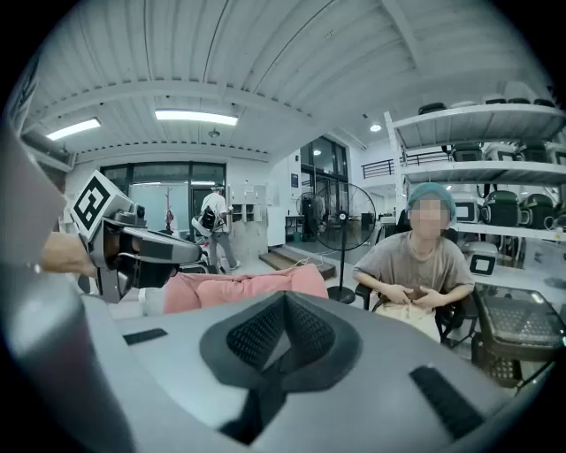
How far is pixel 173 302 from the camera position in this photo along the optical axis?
390mm

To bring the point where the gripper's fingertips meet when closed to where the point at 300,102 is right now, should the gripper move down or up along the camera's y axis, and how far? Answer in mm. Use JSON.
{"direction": "up", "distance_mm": 2077}

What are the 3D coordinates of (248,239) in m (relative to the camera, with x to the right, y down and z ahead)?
(-0.931, 0.329, 3.249)

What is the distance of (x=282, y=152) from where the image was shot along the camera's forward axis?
327.4 centimetres

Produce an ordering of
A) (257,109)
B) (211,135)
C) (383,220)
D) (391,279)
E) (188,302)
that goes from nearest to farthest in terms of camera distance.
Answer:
(188,302) → (391,279) → (257,109) → (211,135) → (383,220)

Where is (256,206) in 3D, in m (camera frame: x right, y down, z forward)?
(-0.734, -0.487, 3.267)

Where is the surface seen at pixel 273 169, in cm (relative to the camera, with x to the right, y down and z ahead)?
(-36.2, -174.5, 392.2)

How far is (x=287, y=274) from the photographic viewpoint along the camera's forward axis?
56.9 cm

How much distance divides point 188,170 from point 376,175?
8.33 metres

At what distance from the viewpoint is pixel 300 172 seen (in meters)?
4.46

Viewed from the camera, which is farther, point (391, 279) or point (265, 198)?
point (265, 198)

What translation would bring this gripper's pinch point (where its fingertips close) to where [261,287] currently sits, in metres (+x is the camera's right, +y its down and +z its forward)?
(-0.091, 0.194, 0.404)

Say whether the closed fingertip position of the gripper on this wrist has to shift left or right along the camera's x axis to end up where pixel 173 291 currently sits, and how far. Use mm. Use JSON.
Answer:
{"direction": "left", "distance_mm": 439}

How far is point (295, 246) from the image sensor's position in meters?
3.46

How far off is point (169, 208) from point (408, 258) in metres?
3.30

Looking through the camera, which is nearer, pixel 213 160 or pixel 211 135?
pixel 211 135

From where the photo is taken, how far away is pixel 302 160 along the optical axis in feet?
16.12

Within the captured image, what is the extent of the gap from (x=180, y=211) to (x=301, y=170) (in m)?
4.11

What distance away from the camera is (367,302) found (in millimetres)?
722

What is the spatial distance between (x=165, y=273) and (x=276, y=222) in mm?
3458

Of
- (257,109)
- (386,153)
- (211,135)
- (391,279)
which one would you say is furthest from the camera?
(386,153)

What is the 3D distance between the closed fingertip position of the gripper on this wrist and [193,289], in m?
0.55

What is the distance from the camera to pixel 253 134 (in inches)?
103.58

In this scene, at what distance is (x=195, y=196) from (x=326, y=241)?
133.77 inches

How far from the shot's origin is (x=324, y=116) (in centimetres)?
197.6

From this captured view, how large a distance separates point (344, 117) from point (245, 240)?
3.23 metres

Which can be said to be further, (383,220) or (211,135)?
(383,220)
